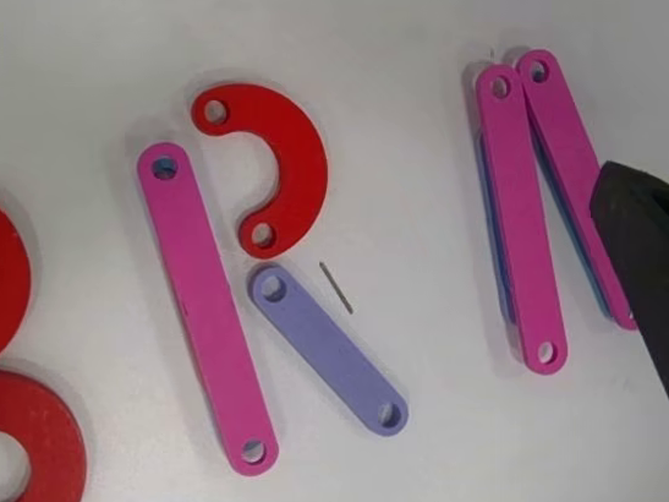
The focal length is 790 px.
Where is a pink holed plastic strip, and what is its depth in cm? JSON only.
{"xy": [186, 244], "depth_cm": 29.4}
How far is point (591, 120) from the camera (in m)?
0.347
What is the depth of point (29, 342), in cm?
29.0
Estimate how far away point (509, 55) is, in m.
0.337
